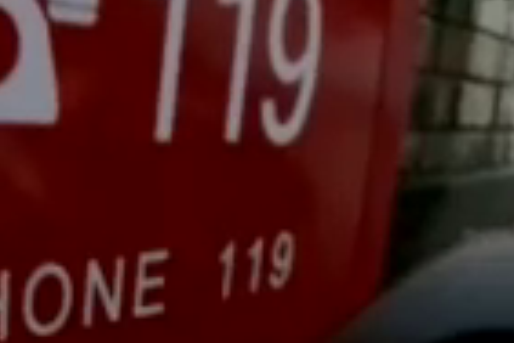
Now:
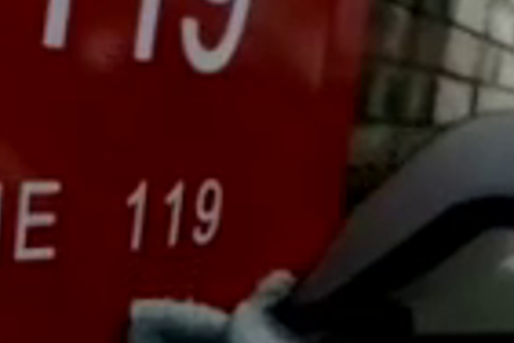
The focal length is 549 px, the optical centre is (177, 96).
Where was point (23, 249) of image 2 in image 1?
[140, 308]
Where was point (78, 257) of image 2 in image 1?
[181, 309]
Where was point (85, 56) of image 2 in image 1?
[186, 144]
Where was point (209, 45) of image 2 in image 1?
[283, 120]
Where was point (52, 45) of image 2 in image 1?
[161, 139]
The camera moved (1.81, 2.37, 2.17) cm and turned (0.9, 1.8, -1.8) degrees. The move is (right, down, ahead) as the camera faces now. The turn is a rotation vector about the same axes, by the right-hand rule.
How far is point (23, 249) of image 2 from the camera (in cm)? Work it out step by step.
Match in image 1: (140, 308)
Lens distortion: too large to triangulate
Depth by eye: about 11.8 cm
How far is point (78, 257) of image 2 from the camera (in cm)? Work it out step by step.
Match in image 1: (181, 309)
Lens distortion: too large to triangulate
Depth by eye: about 12.7 cm
